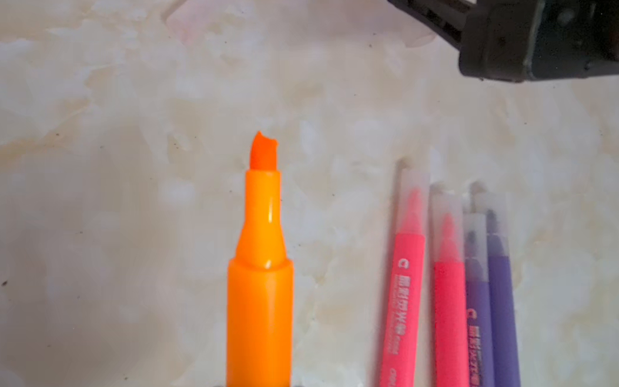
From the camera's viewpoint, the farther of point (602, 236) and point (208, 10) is point (602, 236).
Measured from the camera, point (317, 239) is 21 cm away.
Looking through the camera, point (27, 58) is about 16 cm away.
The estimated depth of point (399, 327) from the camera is 21 cm.
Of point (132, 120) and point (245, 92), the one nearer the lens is point (132, 120).
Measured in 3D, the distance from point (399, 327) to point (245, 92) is 14 cm.
